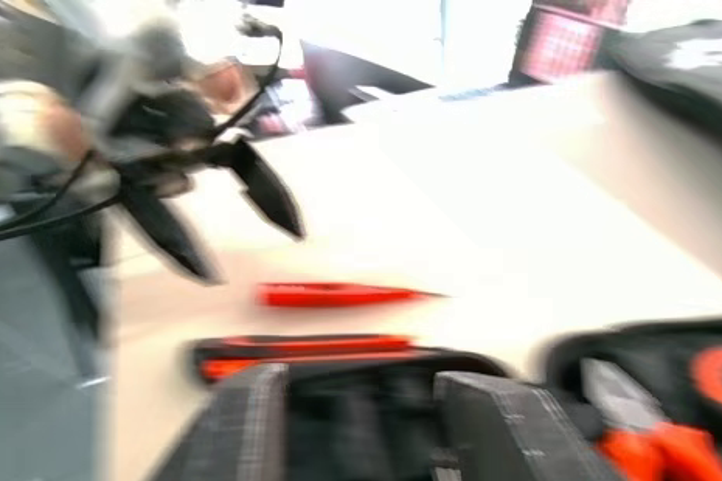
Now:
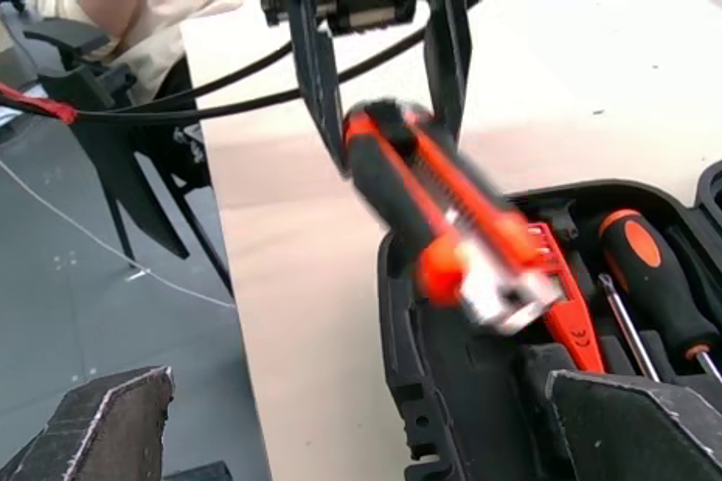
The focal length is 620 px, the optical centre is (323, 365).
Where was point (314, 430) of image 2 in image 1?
out of view
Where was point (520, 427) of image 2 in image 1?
out of view
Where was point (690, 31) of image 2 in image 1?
[556, 204]
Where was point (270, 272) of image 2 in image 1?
[136, 424]
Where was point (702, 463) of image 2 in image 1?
on the gripper
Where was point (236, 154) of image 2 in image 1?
[130, 301]
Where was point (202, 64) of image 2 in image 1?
hidden
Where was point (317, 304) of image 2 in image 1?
hidden
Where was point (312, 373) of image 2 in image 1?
out of view
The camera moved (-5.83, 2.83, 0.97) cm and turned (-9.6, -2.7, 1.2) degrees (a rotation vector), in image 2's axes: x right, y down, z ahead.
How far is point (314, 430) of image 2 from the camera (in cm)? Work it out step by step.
Same point in image 1: out of view, so can't triangulate
Depth by eye ≈ 26.6 cm
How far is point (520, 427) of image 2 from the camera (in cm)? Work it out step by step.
Same point in image 1: out of view, so can't triangulate
Depth by eye ≈ 24.3 cm
